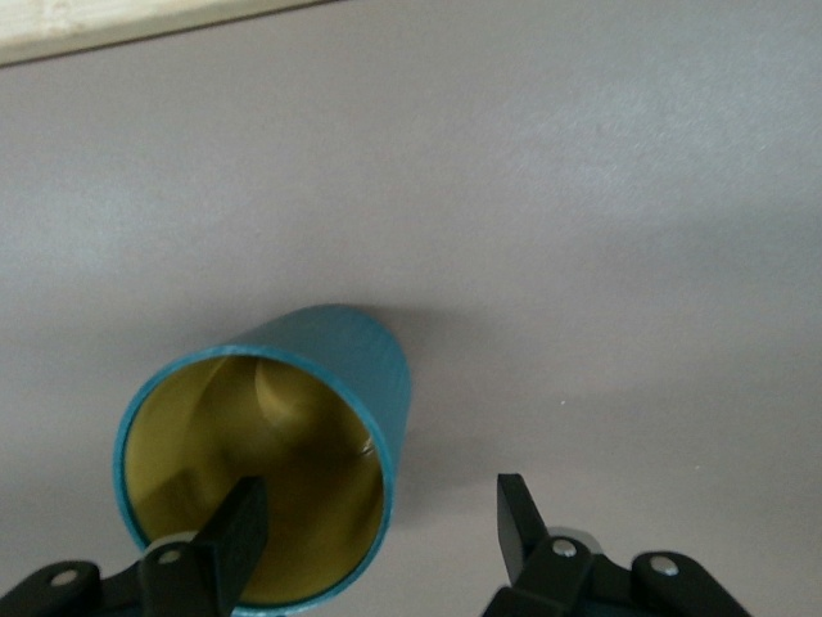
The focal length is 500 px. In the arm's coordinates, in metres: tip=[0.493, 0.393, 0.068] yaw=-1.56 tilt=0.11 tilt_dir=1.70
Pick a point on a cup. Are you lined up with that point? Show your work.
Cup: pixel (296, 404)
Going straight down, the gripper lands at: (381, 491)
Gap right in the image ≈ -0.049 m
Gap up in the image ≈ 0.010 m
Image right, in the arm's axes = (cos(yaw), sin(yaw)) = (cos(-1.56), sin(-1.56)) = (0.011, -1.000)
Image up, in the arm's axes = (-sin(yaw), cos(yaw)) = (1.000, 0.011)
Move = gap right × image right + gap up × image up = -0.049 × (0.011, -1.000) + 0.010 × (1.000, 0.011) = (0.009, 0.049) m
Target = tip + move = (0.493, 0.393) + (0.009, 0.049) = (0.502, 0.442) m
Distance to move = √(0.009² + 0.049²) = 0.050 m
Lined up (within 0.02 m)? 0.050 ≥ 0.02, so no
